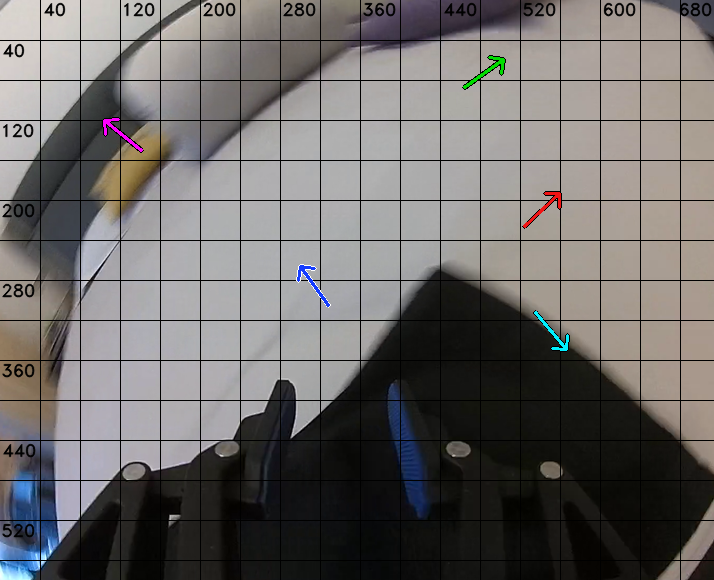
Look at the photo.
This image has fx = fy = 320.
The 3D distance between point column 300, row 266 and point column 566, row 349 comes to 194 mm.
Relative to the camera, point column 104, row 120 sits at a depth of 1234 mm.
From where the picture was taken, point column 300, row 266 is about 249 mm away.
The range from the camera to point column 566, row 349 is 118 mm.
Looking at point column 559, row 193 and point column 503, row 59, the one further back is point column 503, row 59.
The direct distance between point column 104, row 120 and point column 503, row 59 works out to 1999 mm.
